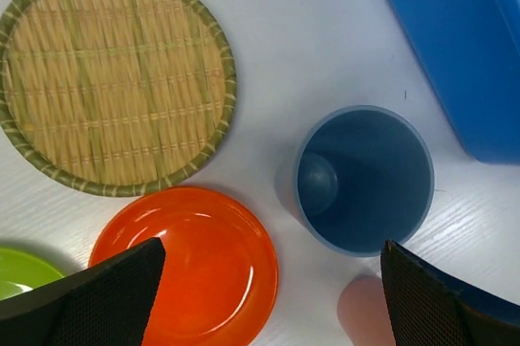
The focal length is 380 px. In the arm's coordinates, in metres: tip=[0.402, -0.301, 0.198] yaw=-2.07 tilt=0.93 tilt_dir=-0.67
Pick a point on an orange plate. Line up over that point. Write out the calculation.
Orange plate: pixel (197, 276)
Going straight down, the gripper lands at: (233, 228)
Error right in the image ≈ -0.028 m
Error up in the image ≈ -0.040 m
Image right, in the arm's axes = (cos(yaw), sin(yaw)) = (cos(-2.07), sin(-2.07)) = (-0.479, -0.878)
Image up, in the arm's axes = (-sin(yaw), cos(yaw)) = (0.878, -0.479)
Move = error right × image right + error up × image up = -0.028 × (-0.479, -0.878) + (-0.040) × (0.878, -0.479) = (-0.022, 0.044) m
New position = tip + move = (0.402, -0.301) + (-0.022, 0.044) = (0.380, -0.257) m
Distance to move = √((-0.022)² + 0.044²) = 0.049 m
Already lined up (within 0.02 m)? 0.049 ≥ 0.02, so no
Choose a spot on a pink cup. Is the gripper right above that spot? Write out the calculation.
Pink cup: pixel (373, 338)
Going straight down, the gripper lands at: (233, 228)
Error right in the image ≈ 0.089 m
Error up in the image ≈ -0.072 m
Image right, in the arm's axes = (cos(yaw), sin(yaw)) = (cos(-2.07), sin(-2.07)) = (-0.479, -0.878)
Image up, in the arm's axes = (-sin(yaw), cos(yaw)) = (0.878, -0.479)
Move = error right × image right + error up × image up = 0.089 × (-0.479, -0.878) + (-0.072) × (0.878, -0.479) = (-0.106, -0.044) m
New position = tip + move = (0.402, -0.301) + (-0.106, -0.044) = (0.296, -0.345) m
Distance to move = √((-0.106)² + (-0.044)²) = 0.115 m
Lined up (within 0.02 m)? 0.115 ≥ 0.02, so no
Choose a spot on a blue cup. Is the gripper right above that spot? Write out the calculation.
Blue cup: pixel (363, 181)
Going straight down, the gripper lands at: (233, 228)
Error right in the image ≈ 0.098 m
Error up in the image ≈ 0.039 m
Image right, in the arm's axes = (cos(yaw), sin(yaw)) = (cos(-2.07), sin(-2.07)) = (-0.479, -0.878)
Image up, in the arm's axes = (-sin(yaw), cos(yaw)) = (0.878, -0.479)
Move = error right × image right + error up × image up = 0.098 × (-0.479, -0.878) + 0.039 × (0.878, -0.479) = (-0.013, -0.105) m
New position = tip + move = (0.402, -0.301) + (-0.013, -0.105) = (0.389, -0.406) m
Distance to move = √((-0.013)² + (-0.105)²) = 0.106 m
Lined up (within 0.02 m)? 0.106 ≥ 0.02, so no
